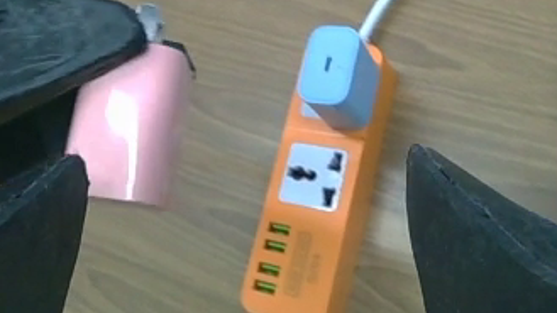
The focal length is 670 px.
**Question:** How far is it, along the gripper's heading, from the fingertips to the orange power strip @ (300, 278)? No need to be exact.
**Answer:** Still 0.06 m.

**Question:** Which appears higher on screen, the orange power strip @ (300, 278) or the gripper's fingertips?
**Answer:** In the frame, the gripper's fingertips appear higher than the orange power strip @ (300, 278).

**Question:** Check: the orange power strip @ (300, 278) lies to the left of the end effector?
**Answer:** No.

